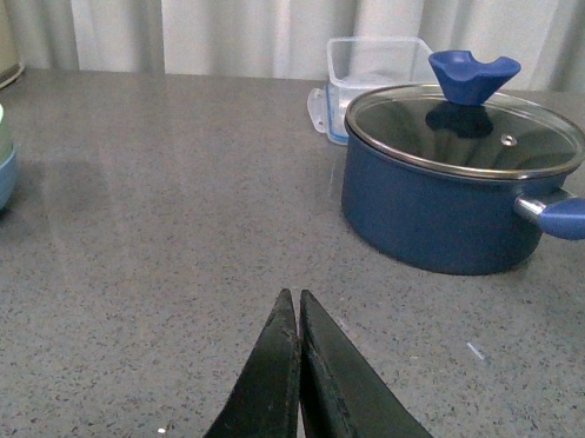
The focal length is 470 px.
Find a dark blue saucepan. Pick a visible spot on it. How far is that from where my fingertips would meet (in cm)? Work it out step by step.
Where the fingertips would meet: pixel (280, 301), depth ≈ 10.0 cm
Dark blue saucepan: pixel (457, 170), depth ≈ 29.8 cm
Forward = object depth − fingertip depth = 29.8 − 10.0 = 19.8 cm
Right of the fingertips ≈ 12.8 cm
Down from the fingertips ≈ -3.9 cm
Distance = √(forward² + right² + down²) = √(19.8² + 12.8² + (-3.9)²) = 23.9 cm
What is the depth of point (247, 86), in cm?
73.0
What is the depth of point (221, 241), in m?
0.383
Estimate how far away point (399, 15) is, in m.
0.676
